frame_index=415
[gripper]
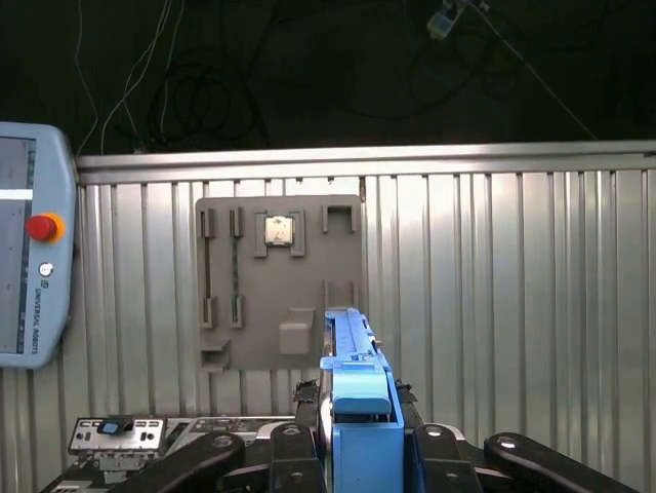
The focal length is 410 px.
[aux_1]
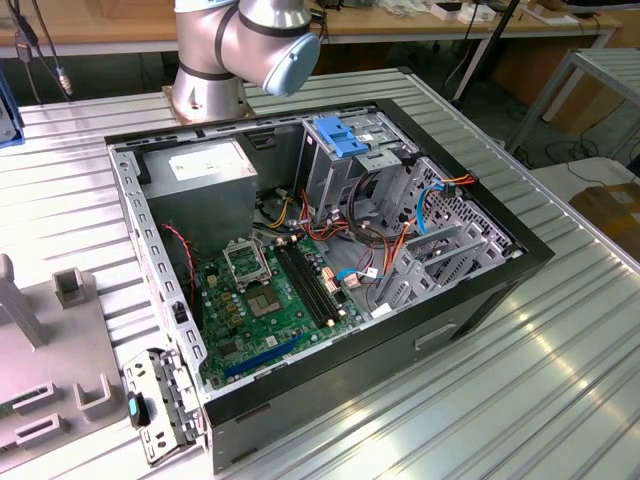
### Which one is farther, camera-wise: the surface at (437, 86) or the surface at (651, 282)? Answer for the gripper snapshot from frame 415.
The surface at (437, 86).

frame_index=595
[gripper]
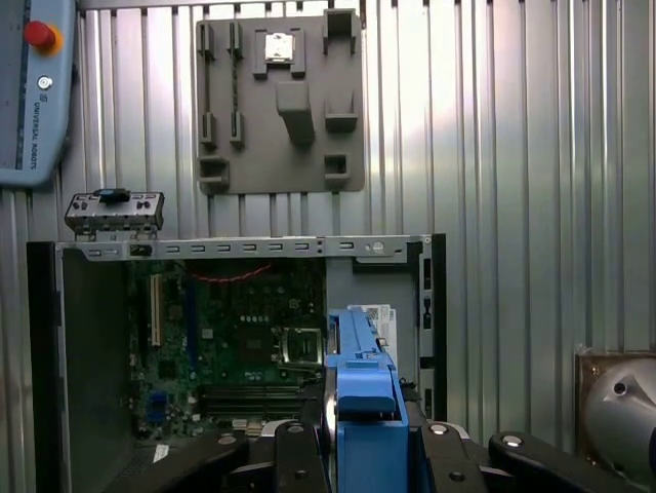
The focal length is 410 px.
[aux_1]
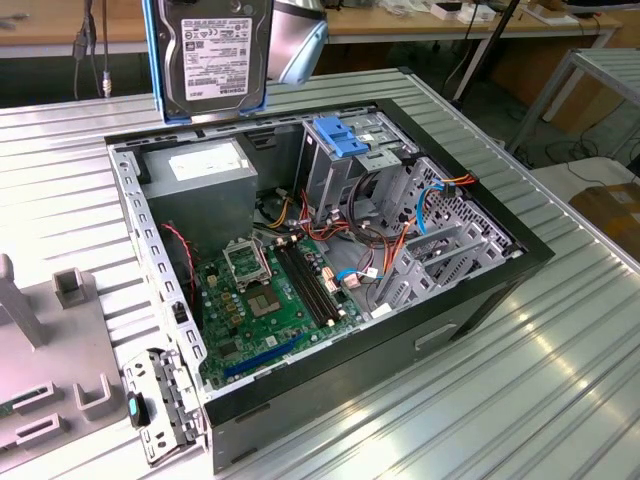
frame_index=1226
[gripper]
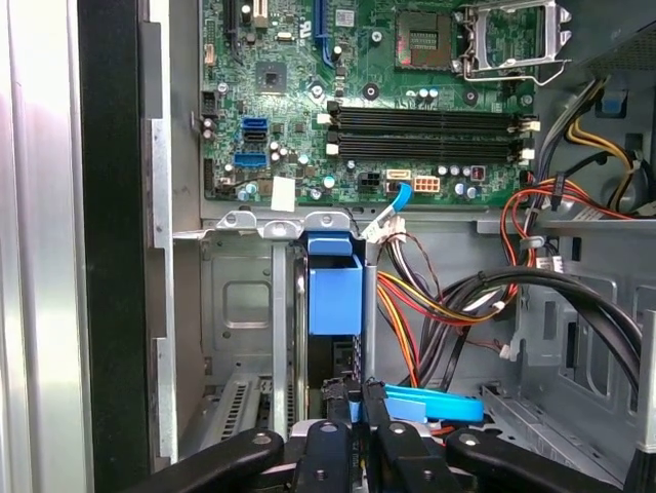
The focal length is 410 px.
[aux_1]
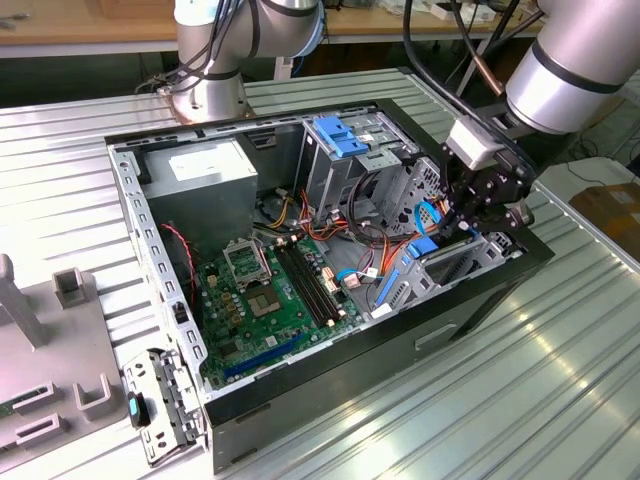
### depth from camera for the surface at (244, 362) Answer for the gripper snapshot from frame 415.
Estimated at 511mm.

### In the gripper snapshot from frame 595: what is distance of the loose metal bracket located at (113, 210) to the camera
384mm or so.

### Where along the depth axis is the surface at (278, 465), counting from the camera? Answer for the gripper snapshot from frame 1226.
About 101mm.

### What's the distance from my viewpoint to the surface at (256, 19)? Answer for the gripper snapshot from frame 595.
About 501mm.

